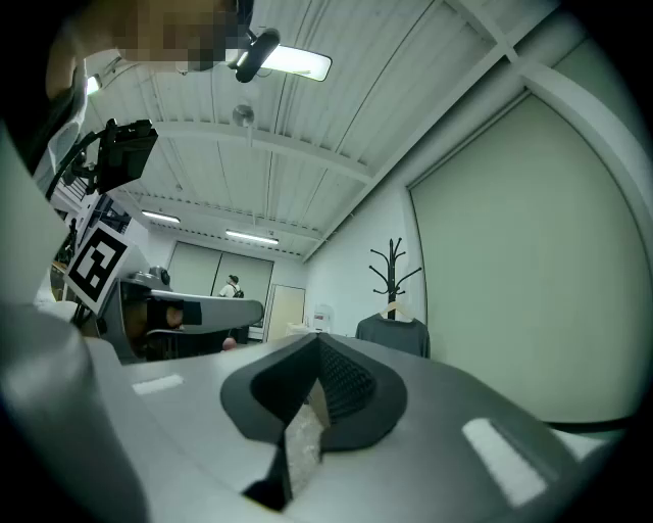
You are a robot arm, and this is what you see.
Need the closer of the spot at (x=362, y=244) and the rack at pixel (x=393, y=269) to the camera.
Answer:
The rack at pixel (x=393, y=269)
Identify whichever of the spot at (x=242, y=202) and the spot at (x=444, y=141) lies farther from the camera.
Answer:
The spot at (x=242, y=202)
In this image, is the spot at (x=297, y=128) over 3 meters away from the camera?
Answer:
No
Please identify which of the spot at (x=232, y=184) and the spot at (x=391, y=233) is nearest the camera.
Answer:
The spot at (x=391, y=233)
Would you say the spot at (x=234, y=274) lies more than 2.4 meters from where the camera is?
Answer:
Yes
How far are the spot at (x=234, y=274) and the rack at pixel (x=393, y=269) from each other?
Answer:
5.12 meters
